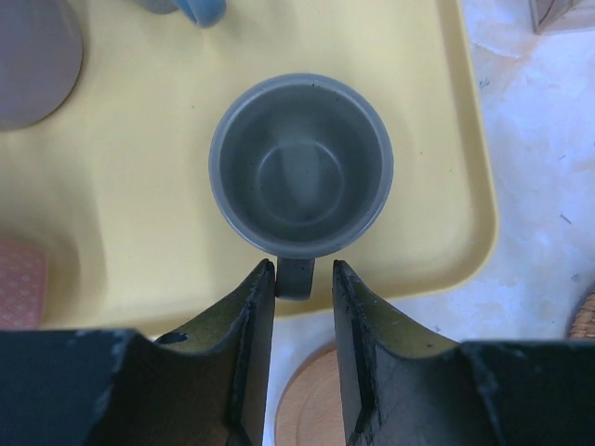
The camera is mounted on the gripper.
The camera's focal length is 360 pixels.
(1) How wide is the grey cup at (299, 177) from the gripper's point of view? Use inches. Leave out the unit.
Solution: 2.6
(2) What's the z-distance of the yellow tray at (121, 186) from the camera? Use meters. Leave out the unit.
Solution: 0.181
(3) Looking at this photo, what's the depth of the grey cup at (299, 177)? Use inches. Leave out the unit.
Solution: 6.1
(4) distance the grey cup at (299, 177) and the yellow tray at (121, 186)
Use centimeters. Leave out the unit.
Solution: 9.4
